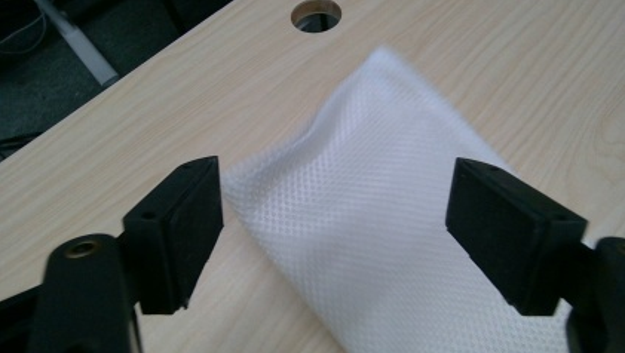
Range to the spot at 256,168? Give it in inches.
It's roughly 9.7 in from the lens.
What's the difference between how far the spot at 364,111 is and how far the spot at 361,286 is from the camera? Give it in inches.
Roughly 2.3 in.
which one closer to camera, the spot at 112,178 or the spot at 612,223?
It looks like the spot at 612,223 is nearer.
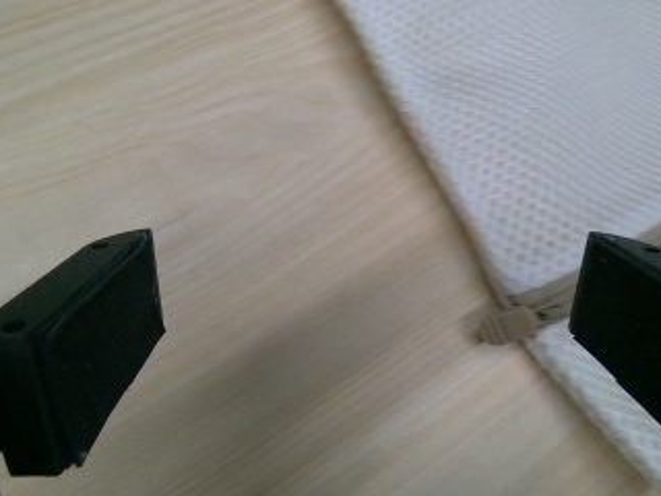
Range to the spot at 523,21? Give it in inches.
It's roughly 7.2 in from the lens.
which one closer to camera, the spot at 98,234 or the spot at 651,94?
It looks like the spot at 98,234 is nearer.
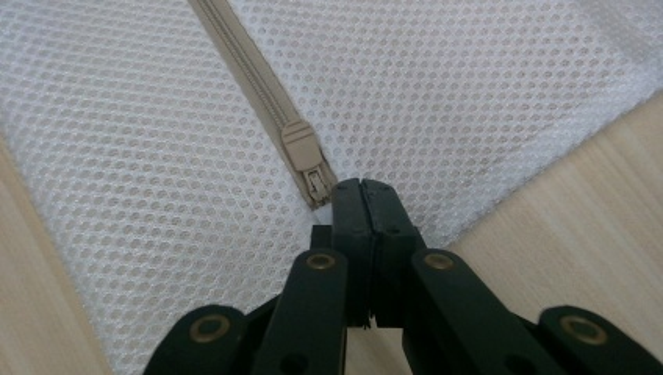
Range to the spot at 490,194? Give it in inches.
It's roughly 4.4 in from the lens.
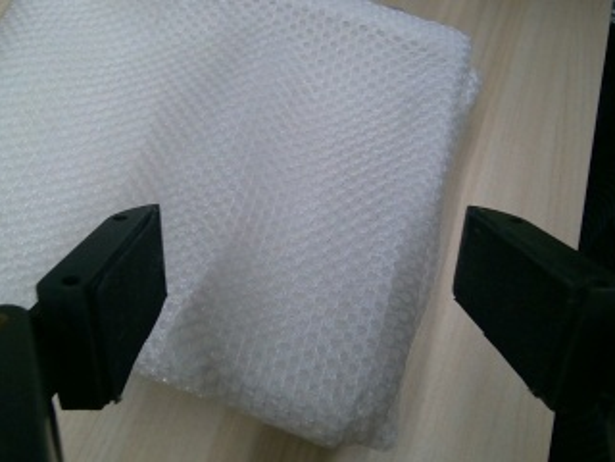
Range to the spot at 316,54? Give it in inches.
It's roughly 6.6 in from the lens.
